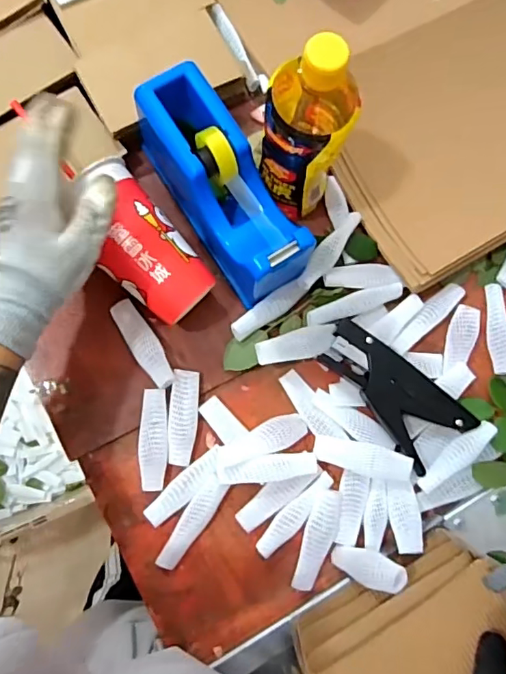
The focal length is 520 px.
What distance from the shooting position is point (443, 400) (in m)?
0.481

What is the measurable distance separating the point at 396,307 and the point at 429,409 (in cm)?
10.3

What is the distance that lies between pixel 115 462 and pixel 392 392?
262 mm

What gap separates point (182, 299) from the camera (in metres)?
0.444

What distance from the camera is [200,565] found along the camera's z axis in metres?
0.469

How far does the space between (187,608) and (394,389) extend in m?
0.269

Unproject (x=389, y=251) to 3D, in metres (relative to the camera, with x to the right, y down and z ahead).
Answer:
(0.133, -0.083, 0.506)

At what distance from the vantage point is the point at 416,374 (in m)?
0.482

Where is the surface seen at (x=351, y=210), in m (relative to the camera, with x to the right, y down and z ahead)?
(0.097, -0.125, 0.513)

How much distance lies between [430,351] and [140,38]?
417mm

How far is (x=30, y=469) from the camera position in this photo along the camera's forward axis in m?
1.163

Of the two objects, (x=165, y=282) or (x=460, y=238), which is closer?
(x=165, y=282)

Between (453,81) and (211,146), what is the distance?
30.3 cm

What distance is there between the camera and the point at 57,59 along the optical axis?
0.497 metres

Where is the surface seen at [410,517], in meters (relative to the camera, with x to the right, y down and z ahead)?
(0.139, 0.158, 0.458)

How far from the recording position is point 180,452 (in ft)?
1.554

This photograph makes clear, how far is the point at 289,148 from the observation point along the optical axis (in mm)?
392

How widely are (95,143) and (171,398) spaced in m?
0.261

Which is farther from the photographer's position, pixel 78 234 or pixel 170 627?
pixel 170 627

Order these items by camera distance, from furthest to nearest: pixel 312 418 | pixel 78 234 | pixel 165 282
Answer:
pixel 312 418 > pixel 165 282 > pixel 78 234

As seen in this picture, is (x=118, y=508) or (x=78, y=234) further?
(x=118, y=508)

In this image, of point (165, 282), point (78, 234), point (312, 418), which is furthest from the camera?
point (312, 418)

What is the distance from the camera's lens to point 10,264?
36.2 centimetres
